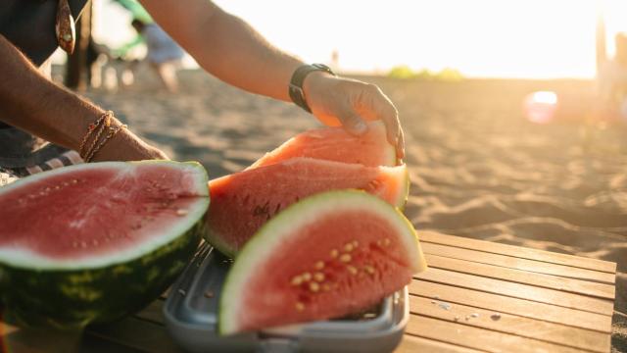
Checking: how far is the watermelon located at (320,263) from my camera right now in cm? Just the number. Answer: 78.7
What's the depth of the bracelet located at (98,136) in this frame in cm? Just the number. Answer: 101.4
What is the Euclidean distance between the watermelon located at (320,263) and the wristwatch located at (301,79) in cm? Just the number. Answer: 43.6
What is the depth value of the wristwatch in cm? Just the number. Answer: 116.1
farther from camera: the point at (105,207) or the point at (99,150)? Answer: point at (99,150)
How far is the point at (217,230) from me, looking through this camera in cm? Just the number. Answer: 92.3
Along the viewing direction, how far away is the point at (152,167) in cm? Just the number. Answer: 90.1
